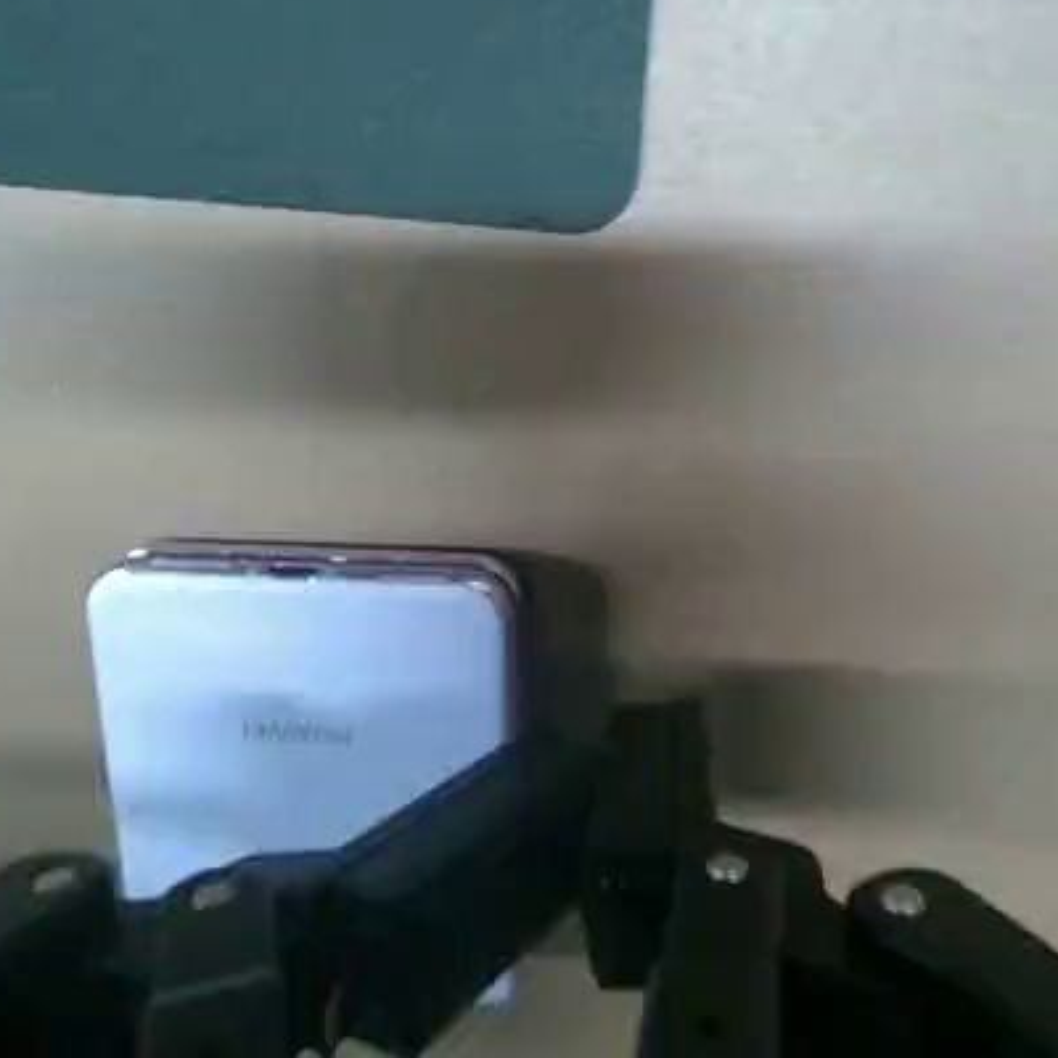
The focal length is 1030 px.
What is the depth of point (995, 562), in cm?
18.0
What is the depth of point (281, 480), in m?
0.180
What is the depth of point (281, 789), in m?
0.177
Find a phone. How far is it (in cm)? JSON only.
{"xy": [300, 702], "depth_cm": 17.3}
